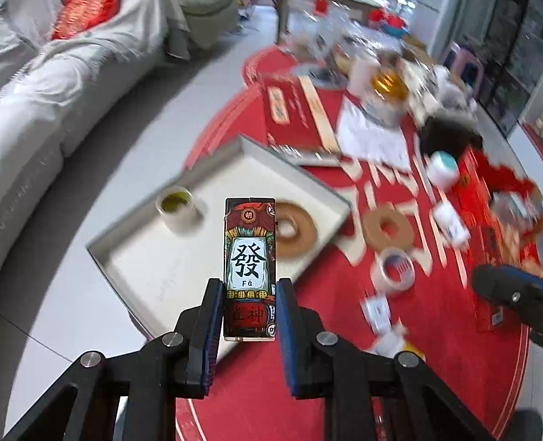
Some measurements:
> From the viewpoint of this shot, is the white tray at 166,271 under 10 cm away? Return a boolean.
false
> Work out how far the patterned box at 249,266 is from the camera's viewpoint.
11.9 cm from the camera.
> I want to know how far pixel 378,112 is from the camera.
Approximately 51.0 cm.
